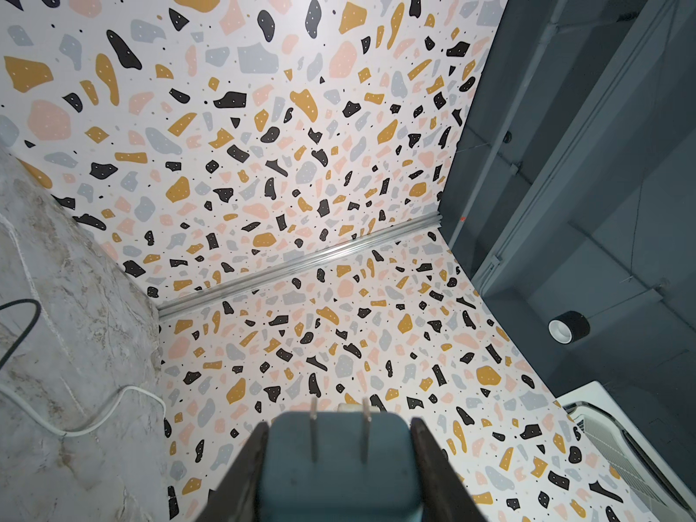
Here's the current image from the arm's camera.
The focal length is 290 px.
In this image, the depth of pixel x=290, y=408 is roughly 71.7 centimetres.
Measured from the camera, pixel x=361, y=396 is 75.9 centimetres away.
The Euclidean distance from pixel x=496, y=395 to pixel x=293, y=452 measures 89.6 centimetres.
